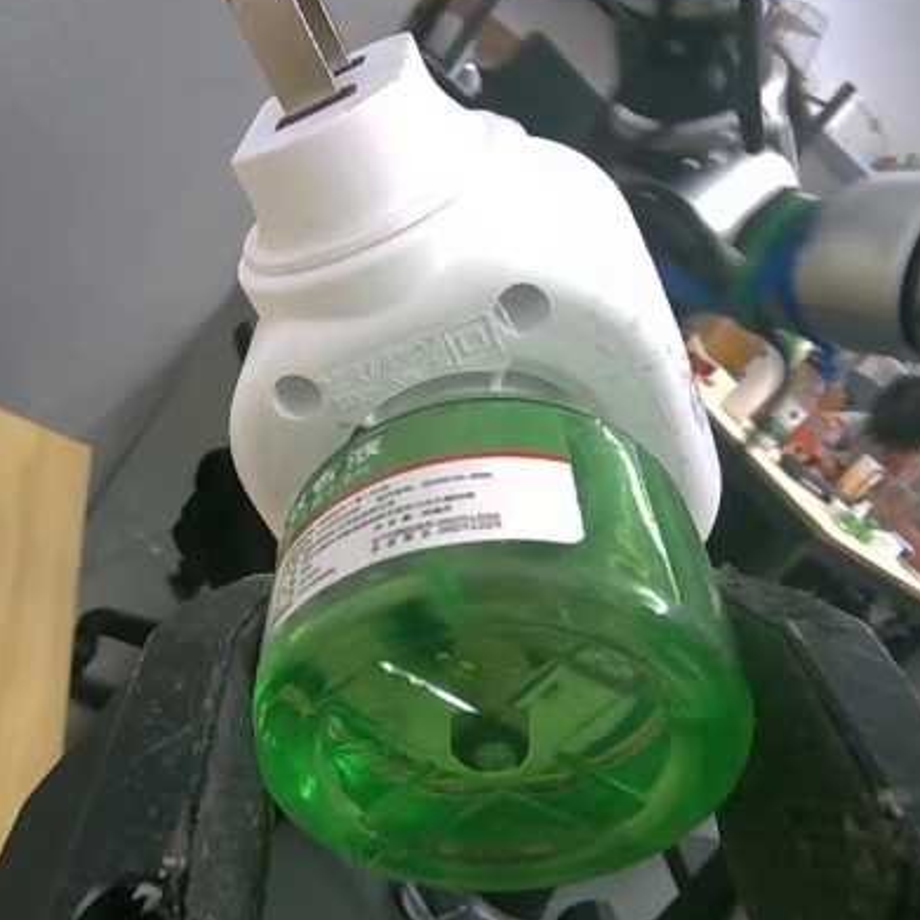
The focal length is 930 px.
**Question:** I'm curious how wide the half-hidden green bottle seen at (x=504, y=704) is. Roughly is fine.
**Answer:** 4 cm.

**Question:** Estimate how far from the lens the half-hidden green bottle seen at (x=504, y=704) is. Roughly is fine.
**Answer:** 7 cm.

